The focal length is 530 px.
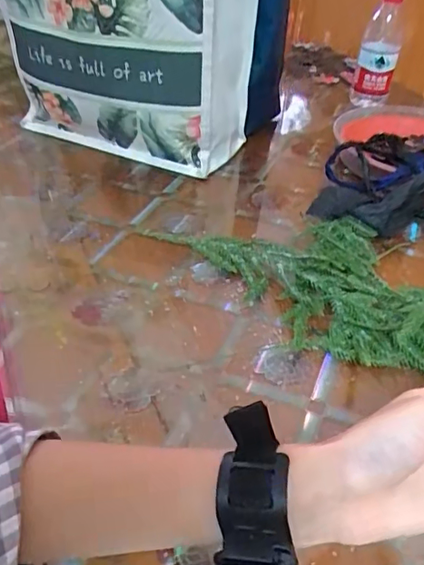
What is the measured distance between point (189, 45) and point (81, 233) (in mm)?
233

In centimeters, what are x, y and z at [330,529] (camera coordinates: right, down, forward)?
(5.7, 12.0, 25.4)

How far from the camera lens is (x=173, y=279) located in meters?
0.503

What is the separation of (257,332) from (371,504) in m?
0.217

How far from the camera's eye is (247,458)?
26.3 cm

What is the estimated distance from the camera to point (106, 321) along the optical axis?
0.454 m

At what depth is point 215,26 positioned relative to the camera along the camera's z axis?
592 mm

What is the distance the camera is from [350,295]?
0.467m

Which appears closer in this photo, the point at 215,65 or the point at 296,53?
the point at 215,65

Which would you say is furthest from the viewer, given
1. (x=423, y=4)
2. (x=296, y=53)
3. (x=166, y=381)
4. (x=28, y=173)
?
(x=296, y=53)

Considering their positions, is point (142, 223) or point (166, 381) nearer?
point (166, 381)

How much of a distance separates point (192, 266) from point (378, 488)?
1.028ft

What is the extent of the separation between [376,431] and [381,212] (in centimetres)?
37.1

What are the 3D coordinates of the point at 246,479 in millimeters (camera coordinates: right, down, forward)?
(17, 97, 256)

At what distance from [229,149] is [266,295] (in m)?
0.286

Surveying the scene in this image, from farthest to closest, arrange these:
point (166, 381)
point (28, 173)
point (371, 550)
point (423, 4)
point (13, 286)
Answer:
point (423, 4) > point (28, 173) > point (13, 286) > point (166, 381) > point (371, 550)

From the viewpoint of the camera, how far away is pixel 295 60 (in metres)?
1.090

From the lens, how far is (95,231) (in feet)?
1.817

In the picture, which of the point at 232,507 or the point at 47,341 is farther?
the point at 47,341

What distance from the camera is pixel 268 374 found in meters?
0.420

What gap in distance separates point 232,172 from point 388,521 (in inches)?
20.24

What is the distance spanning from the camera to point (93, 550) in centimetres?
27.7

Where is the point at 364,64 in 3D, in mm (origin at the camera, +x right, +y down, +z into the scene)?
(245, -350, 860)
